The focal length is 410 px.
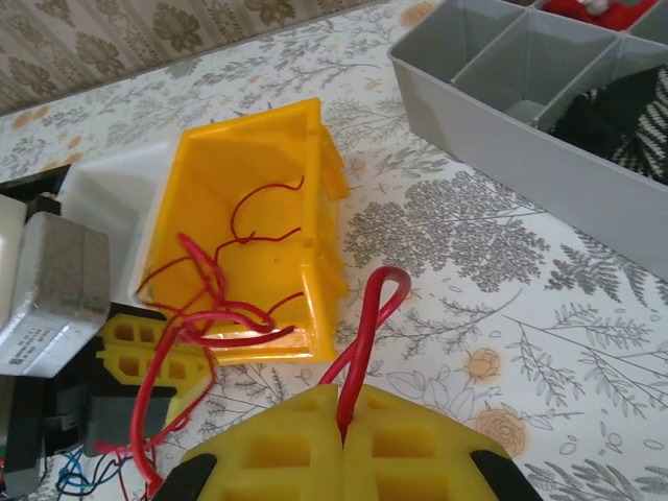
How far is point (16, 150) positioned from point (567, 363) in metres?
0.73

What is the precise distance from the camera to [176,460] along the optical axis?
0.938 ft

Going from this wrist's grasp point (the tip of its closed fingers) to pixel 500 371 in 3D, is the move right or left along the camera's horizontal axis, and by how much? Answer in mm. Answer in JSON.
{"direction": "right", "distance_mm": 97}

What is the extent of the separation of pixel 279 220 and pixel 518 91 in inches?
8.47

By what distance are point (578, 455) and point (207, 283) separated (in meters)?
0.26

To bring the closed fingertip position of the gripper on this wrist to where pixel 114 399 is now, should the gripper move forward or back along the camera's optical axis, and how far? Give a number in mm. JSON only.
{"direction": "forward", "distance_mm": 76}

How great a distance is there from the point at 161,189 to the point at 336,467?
29.1 centimetres

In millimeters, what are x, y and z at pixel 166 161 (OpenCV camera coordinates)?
(-135, -70, 322)

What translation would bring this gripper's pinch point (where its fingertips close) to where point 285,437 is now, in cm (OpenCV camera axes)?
(-1.0, -0.3, -2.3)

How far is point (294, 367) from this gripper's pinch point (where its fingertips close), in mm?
204

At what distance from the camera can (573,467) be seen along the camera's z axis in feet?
0.69

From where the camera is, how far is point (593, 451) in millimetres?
211

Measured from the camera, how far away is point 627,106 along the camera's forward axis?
0.697ft

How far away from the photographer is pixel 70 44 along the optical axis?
58.1 cm

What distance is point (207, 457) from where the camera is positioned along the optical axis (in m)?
0.06

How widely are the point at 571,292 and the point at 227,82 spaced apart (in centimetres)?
42.7

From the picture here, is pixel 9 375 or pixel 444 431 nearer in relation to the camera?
pixel 444 431

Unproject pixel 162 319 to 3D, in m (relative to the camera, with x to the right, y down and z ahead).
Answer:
(-0.093, 0.037, 0.216)

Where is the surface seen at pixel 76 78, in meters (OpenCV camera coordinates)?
(-0.411, -0.270, 0.635)

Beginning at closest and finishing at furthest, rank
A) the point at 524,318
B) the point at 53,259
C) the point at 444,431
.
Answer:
the point at 444,431
the point at 53,259
the point at 524,318

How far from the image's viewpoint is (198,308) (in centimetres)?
30.3

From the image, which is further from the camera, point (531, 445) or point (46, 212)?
point (531, 445)

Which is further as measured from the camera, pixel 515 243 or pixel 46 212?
pixel 515 243

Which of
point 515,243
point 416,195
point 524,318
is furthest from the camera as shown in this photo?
point 416,195

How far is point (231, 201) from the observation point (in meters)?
0.37

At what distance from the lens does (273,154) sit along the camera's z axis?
33.7 centimetres

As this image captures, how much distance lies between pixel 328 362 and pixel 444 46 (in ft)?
0.83
